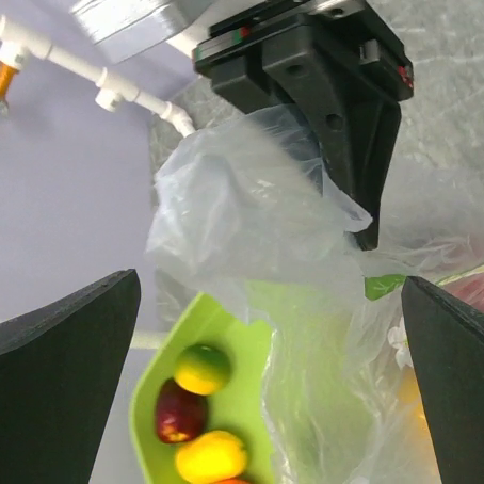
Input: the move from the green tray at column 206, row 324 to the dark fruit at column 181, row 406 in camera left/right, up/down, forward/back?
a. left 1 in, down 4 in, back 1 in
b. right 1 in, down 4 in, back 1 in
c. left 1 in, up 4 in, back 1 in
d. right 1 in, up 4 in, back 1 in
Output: a
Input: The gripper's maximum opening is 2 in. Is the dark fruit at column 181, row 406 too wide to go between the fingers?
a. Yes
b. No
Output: a
